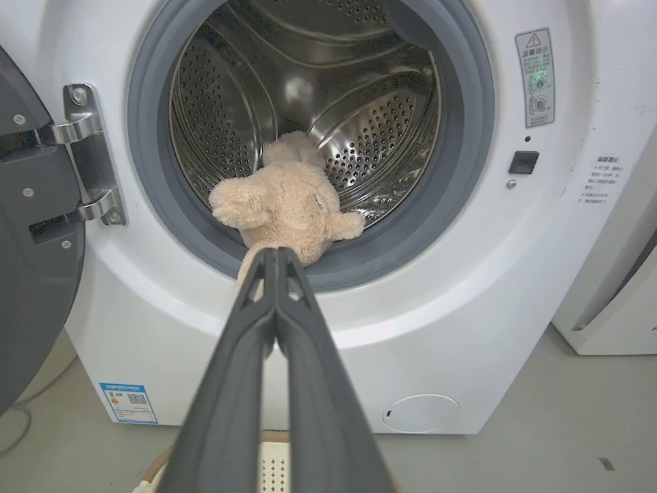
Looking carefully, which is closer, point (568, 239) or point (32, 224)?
point (32, 224)

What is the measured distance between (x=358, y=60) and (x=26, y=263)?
58.1 centimetres

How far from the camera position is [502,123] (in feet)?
1.049

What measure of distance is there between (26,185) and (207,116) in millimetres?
375

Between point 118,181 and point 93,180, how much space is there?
0.078 ft

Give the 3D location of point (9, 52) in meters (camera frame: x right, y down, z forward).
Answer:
(-0.255, -0.157, 0.223)

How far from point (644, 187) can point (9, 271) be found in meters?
0.897

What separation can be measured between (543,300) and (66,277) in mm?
511

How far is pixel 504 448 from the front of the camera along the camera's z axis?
0.600m

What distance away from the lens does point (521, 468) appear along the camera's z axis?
1.890 ft

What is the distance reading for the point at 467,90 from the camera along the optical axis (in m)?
0.298

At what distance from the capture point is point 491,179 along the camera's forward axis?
1.150 feet

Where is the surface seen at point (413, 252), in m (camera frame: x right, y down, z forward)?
(0.091, 0.007, 0.387)

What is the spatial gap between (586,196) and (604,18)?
0.503ft

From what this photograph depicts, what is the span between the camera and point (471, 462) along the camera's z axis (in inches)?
22.65

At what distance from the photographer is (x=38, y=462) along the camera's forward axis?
474mm

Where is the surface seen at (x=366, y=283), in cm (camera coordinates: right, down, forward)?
(4.3, 4.5, 41.3)

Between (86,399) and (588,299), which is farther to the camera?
(588,299)

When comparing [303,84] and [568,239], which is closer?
[568,239]

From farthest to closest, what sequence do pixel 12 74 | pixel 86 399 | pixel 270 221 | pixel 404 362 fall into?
pixel 86 399
pixel 404 362
pixel 270 221
pixel 12 74

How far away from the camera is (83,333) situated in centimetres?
39.7

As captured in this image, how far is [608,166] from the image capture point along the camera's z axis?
0.329m

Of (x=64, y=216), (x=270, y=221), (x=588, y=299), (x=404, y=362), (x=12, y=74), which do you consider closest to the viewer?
(x=12, y=74)
